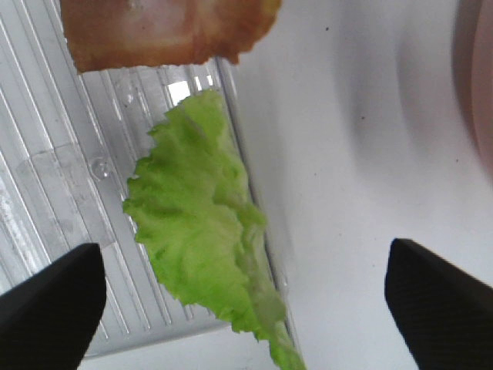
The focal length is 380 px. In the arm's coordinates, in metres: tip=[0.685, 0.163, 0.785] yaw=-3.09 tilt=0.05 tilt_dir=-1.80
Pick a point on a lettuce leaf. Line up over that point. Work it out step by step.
Lettuce leaf: pixel (205, 232)
Going straight down, the gripper lands at: (241, 200)
Gap right in the image ~ -0.016 m
Gap up in the image ~ -0.010 m
Image right, in the arm's axes = (cos(yaw), sin(yaw)) = (cos(-3.09), sin(-3.09)) = (-0.999, -0.052)
Image up, in the arm's axes = (-sin(yaw), cos(yaw)) = (0.052, -0.999)
Move = gap right * image right + gap up * image up = -0.016 * (-0.999, -0.052) + (-0.010) * (0.052, -0.999) = (0.015, 0.011) m
New position = tip + move = (0.685, 0.163) + (0.015, 0.011) = (0.700, 0.174) m
Distance to move = sqrt(0.015**2 + 0.011**2) = 0.019 m
Lined up already (within 0.02 m)? 0.019 < 0.02, so yes
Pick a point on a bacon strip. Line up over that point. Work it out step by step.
Bacon strip: pixel (162, 30)
Going straight down, the gripper lands at: (241, 200)
Gap right in the image ~ -0.031 m
Gap up in the image ~ 0.072 m
Image right, in the arm's axes = (cos(yaw), sin(yaw)) = (cos(-3.09), sin(-3.09)) = (-0.999, -0.052)
Image up, in the arm's axes = (-sin(yaw), cos(yaw)) = (0.052, -0.999)
Move = gap right * image right + gap up * image up = -0.031 * (-0.999, -0.052) + 0.072 * (0.052, -0.999) = (0.035, -0.070) m
New position = tip + move = (0.685, 0.163) + (0.035, -0.070) = (0.720, 0.093) m
Distance to move = sqrt(0.035**2 + (-0.070)**2) = 0.078 m
Lined up already (within 0.02 m)? 0.078 >= 0.02, so no
